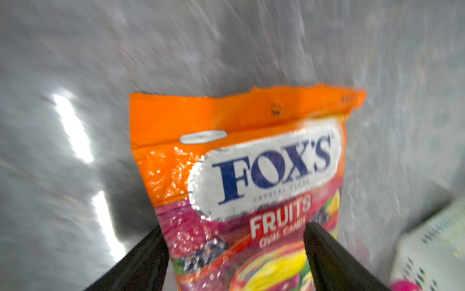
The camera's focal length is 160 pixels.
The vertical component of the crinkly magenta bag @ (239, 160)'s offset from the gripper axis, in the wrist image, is 4.5cm up.
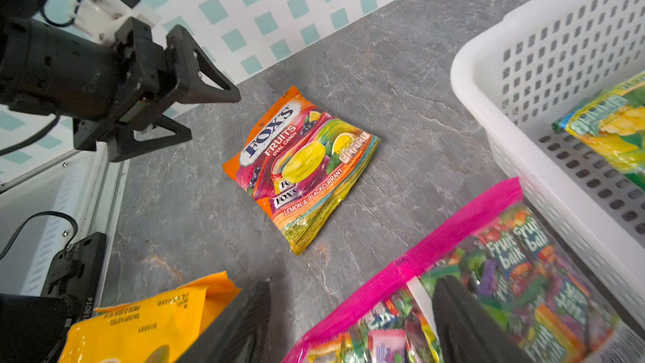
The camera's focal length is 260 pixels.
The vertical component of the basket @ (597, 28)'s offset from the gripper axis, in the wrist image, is 7.9cm up.
